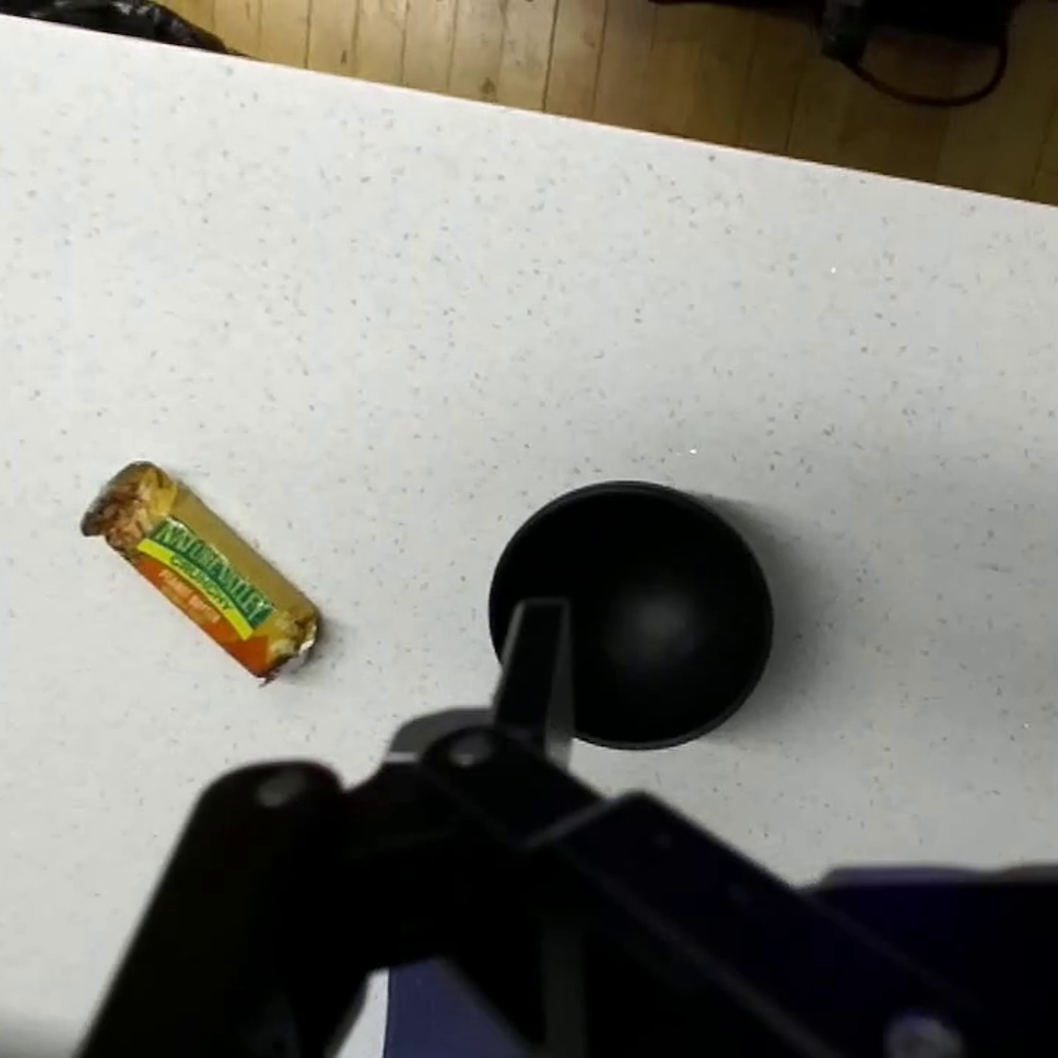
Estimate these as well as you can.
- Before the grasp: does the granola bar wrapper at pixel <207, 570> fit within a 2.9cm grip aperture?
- No
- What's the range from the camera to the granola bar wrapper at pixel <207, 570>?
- It's roughly 0.508m from the lens.
